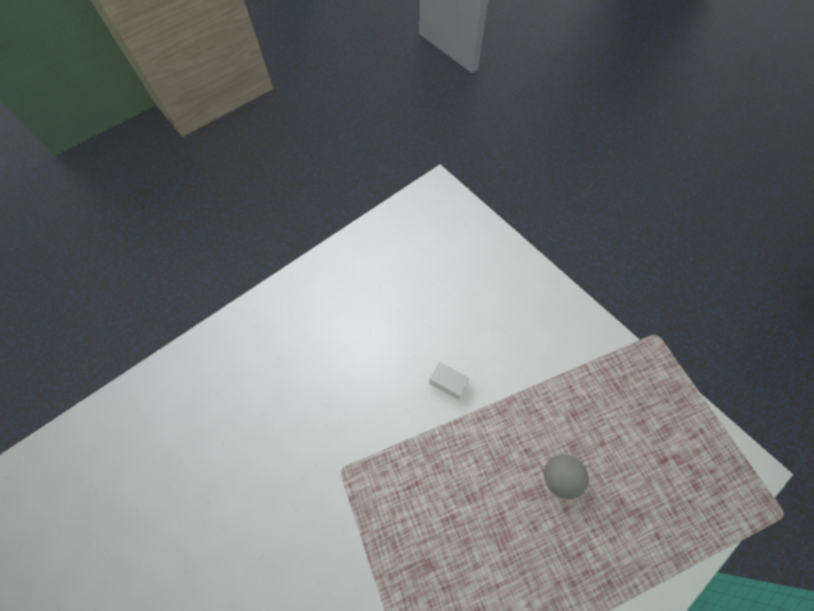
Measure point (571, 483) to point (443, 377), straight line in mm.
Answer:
255
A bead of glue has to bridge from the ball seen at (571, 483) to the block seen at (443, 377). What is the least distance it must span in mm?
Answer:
172
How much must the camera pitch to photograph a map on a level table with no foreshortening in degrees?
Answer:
25
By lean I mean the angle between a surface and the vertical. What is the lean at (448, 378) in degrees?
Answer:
89
